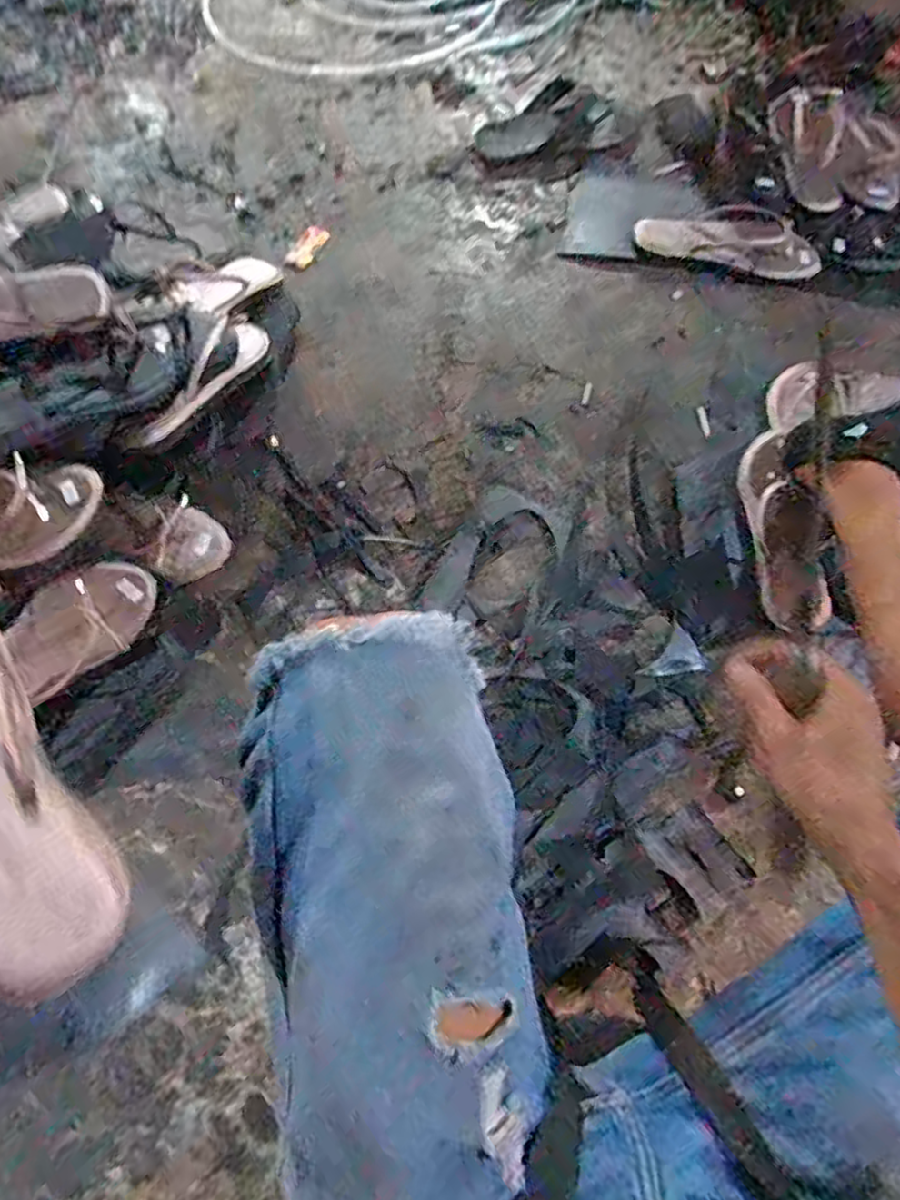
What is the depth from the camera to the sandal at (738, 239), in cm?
93.4
